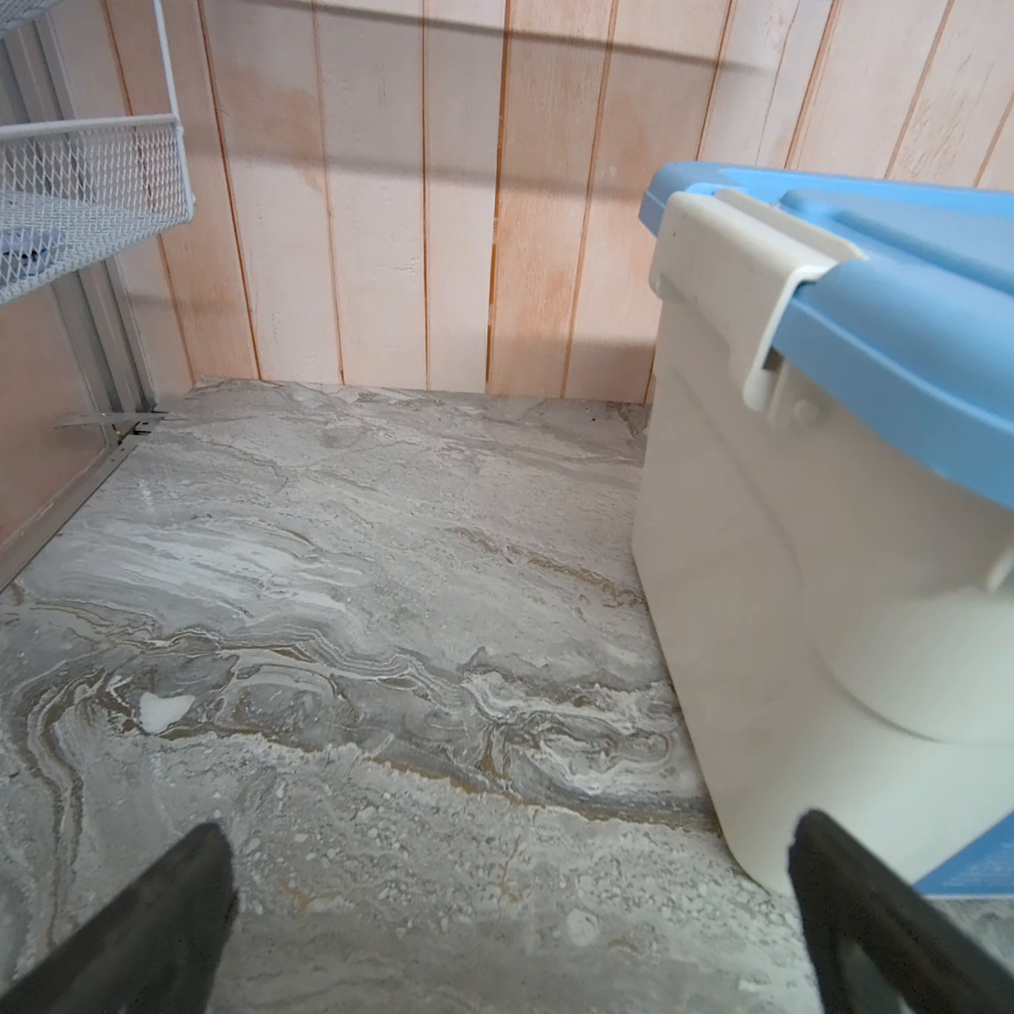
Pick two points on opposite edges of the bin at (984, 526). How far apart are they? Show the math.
Real size ~ 26.2 cm
Edges: (984, 192), (984, 895)
Size in pixels = 895 - 192 = 703 px
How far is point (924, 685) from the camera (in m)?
0.120
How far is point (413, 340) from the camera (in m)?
0.459
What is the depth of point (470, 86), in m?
0.374
